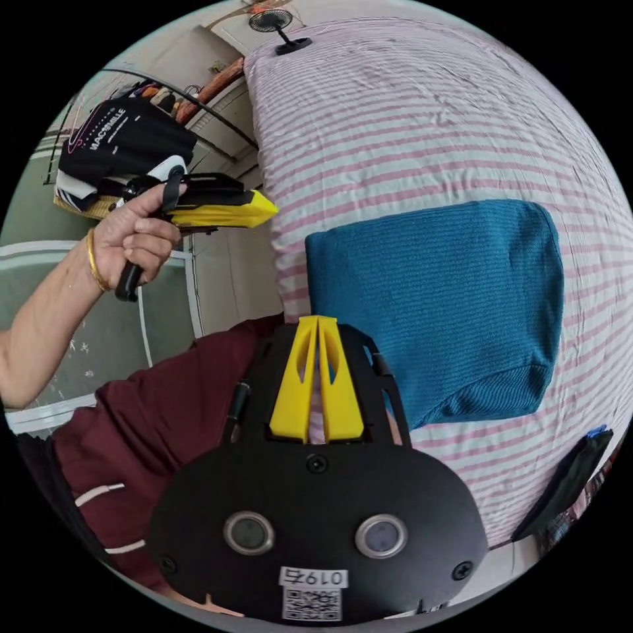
[request] What's the z-distance of pixel x=256, y=276 from the camera in centimeters? Digits only.
[reply] 100.8
[request] What's the z-distance of pixel x=424, y=250 from the camera in centimeters? Digits only.
[reply] 15.6
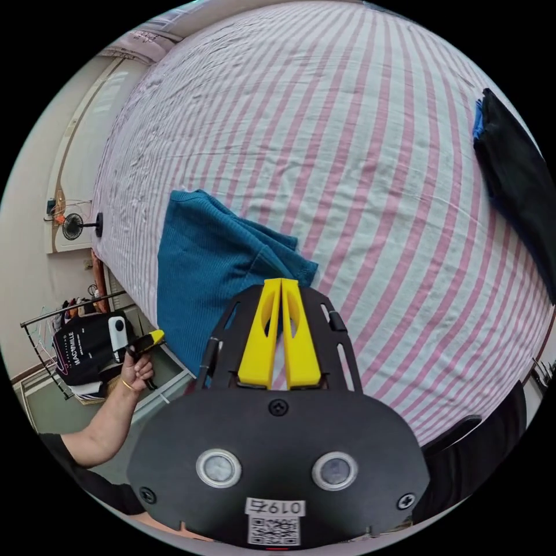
[request] What's the z-distance of pixel x=351, y=196 from the camera in centimeters? Digits only.
[reply] 14.6
[request] What's the z-distance of pixel x=313, y=150 from the camera in centimeters? Digits only.
[reply] 14.8
